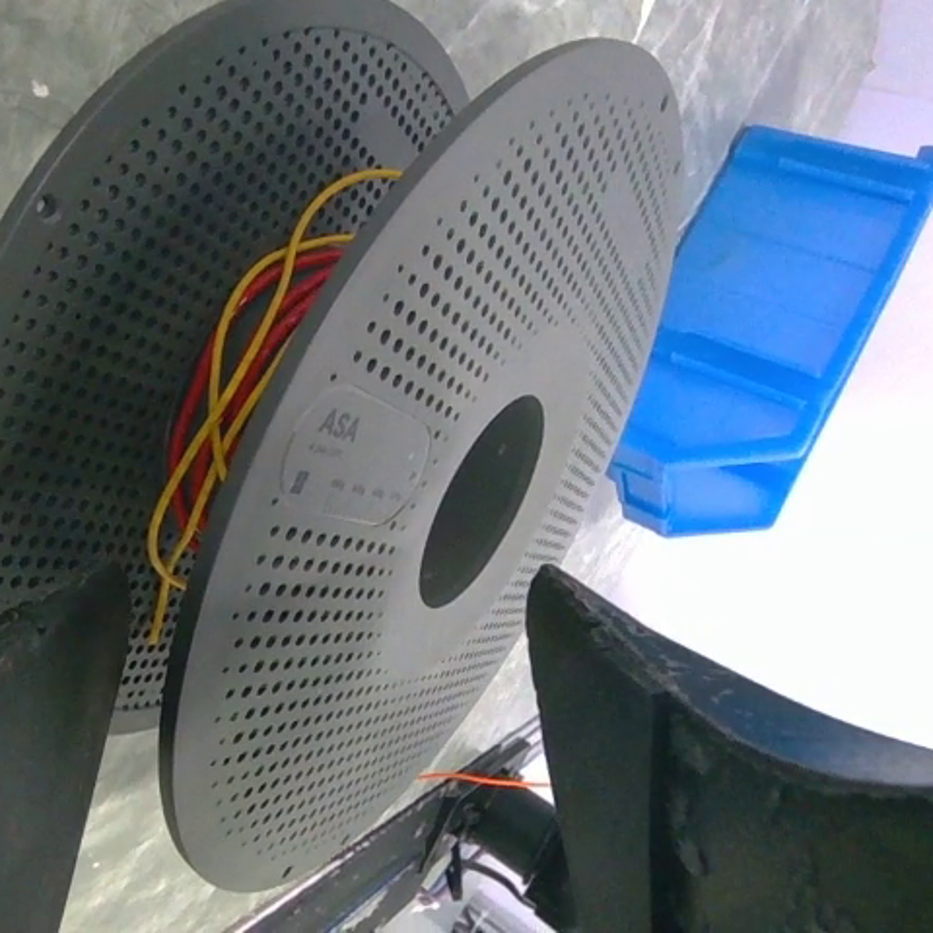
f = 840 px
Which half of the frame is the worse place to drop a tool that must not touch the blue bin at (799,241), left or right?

Right

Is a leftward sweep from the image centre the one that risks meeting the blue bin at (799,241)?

No

